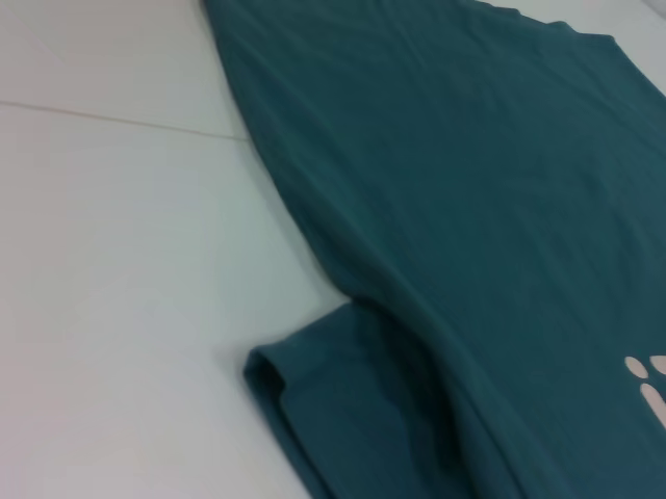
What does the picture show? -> A dark teal garment, probably a shirt, lies on a white surface with what looks like a sleeve sticking out at the side.
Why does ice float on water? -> Ice is less dense than liquid water.
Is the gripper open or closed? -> Can't tell; no gripper is visible.
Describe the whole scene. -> A dark teal piece of clothing is spread over a plain white surface, with a sleeve-like part at the bottom. Part of a pale print shows on the fabric at the right edge. A thin line, like a seam, crosses the white surface at the upper left.
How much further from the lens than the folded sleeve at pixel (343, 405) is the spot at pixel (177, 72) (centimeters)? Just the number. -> 12.3
